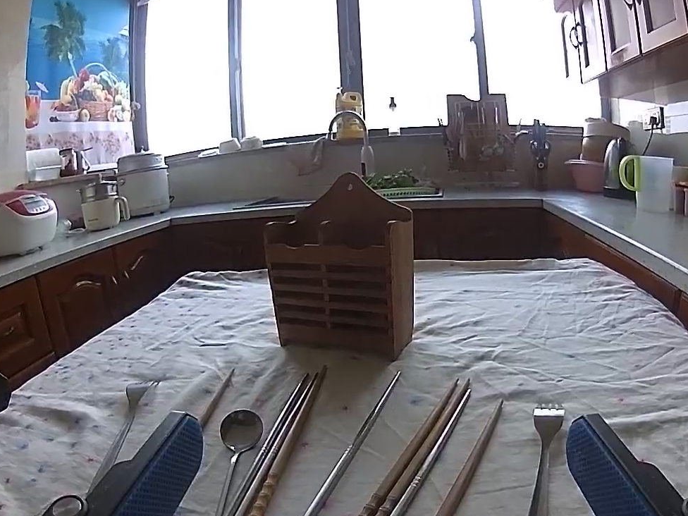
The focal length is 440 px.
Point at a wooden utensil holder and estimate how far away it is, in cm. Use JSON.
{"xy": [340, 264], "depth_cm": 43.1}
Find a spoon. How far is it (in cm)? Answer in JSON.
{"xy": [242, 426], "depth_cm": 30.8}
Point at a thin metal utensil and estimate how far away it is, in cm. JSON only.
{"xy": [368, 423], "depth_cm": 33.0}
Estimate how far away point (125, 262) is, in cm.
134.4
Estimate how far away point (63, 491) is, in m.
0.23
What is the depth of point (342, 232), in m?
0.46
